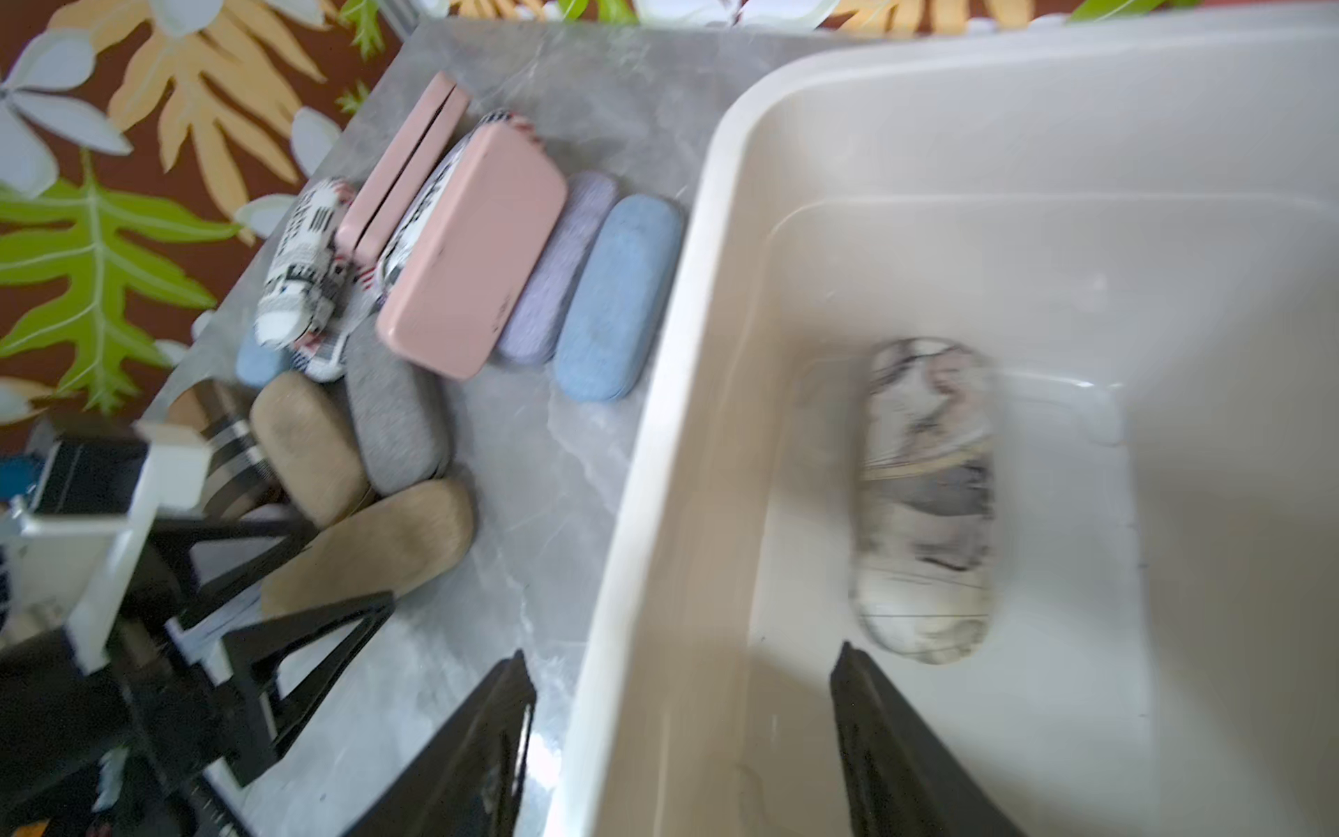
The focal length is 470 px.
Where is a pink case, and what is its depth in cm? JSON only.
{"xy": [495, 216], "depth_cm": 32.4}
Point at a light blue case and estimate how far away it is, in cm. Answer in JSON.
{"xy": [621, 294], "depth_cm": 34.0}
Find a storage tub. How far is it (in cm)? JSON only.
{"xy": [1067, 199], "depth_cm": 17.1}
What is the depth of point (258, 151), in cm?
55.7
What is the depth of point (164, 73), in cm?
47.4
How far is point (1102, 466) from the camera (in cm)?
25.0
